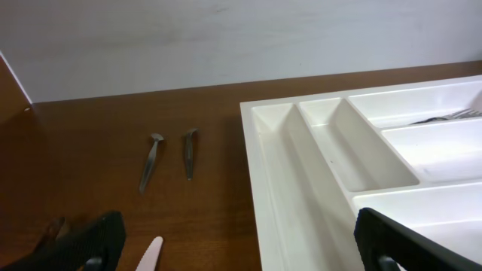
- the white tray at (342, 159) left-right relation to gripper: Right
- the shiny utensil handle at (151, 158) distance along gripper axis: 268 mm
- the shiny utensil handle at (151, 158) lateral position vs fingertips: Left by 146 mm
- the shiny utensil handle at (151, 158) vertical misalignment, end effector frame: Down by 134 mm
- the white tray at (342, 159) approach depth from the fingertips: 237 mm
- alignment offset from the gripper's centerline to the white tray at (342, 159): Right by 147 mm and down by 116 mm
